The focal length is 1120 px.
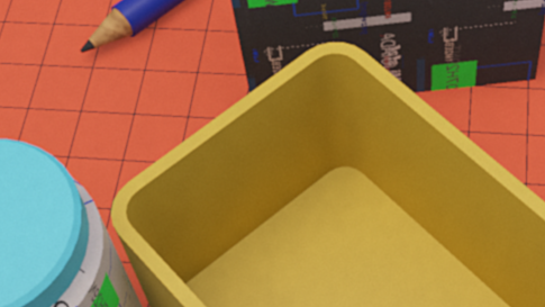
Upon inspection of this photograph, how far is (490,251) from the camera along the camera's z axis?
449 mm

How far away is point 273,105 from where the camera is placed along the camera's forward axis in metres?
0.445

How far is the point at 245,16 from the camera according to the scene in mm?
483

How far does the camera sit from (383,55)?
20.12 inches

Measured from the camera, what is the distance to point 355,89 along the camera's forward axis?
0.459m

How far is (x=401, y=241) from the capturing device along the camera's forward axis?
1.607 ft

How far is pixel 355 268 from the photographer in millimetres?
485

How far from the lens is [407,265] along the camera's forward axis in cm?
48.3

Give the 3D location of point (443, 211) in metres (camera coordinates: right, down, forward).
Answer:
(0.071, 0.024, 0.463)
